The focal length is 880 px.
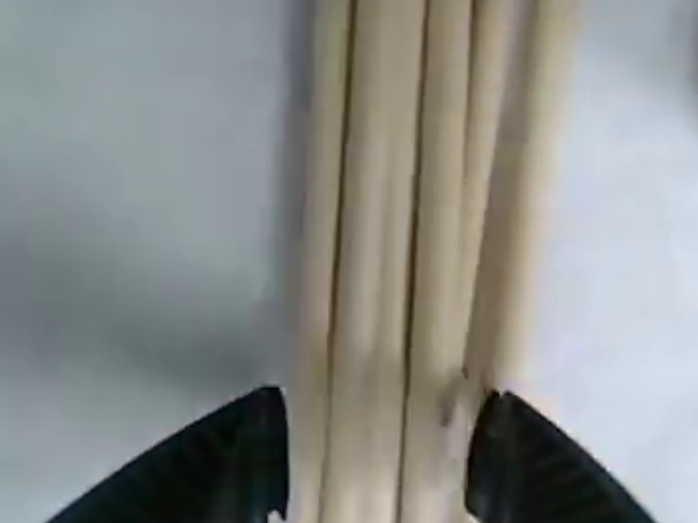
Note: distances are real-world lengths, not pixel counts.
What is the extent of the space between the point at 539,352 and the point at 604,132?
34mm

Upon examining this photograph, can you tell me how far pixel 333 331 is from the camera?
0.411 ft

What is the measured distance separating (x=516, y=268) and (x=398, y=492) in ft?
0.12

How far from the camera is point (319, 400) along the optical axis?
127 mm

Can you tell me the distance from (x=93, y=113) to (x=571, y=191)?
2.75 inches

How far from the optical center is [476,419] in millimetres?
128

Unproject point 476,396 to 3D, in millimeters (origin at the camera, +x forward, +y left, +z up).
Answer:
(128, -18, -19)

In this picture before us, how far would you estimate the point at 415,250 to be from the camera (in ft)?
0.41

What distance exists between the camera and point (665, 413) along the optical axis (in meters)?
0.14

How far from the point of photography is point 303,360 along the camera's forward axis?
126 mm

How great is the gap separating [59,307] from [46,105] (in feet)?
0.09

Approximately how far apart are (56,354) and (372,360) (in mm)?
46

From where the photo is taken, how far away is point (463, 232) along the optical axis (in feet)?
0.41

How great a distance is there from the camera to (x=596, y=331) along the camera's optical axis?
0.445 feet

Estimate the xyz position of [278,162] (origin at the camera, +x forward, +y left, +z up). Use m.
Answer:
(0.127, 0.010, 0.014)

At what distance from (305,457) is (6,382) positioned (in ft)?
0.15

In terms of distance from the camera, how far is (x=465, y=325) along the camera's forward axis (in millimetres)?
126

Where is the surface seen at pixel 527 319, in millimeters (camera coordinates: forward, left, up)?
(129, -26, -8)
